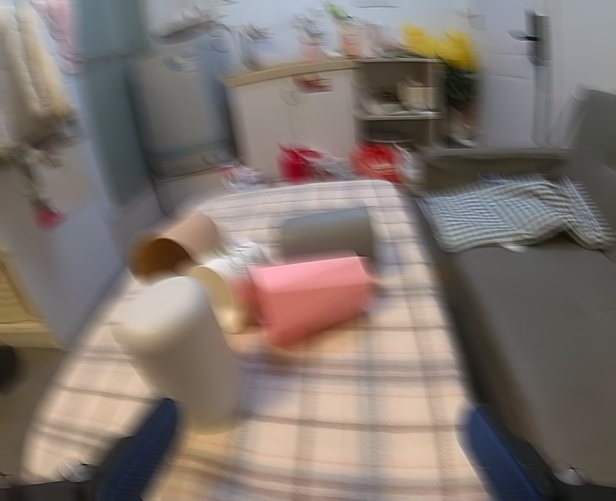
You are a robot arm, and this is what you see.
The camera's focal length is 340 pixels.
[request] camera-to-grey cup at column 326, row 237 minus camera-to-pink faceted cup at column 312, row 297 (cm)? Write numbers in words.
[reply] Six centimetres
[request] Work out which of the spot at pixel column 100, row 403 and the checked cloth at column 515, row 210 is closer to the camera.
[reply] The spot at pixel column 100, row 403
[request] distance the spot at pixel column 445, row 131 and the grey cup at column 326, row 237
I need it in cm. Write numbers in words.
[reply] Two hundred nine centimetres
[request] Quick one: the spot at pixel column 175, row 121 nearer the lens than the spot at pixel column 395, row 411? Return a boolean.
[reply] False
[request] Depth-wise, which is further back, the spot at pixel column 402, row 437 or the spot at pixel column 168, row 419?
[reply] The spot at pixel column 402, row 437
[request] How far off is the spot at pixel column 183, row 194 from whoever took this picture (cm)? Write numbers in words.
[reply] Two hundred four centimetres
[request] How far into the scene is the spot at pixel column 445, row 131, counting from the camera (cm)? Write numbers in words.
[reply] Two hundred three centimetres
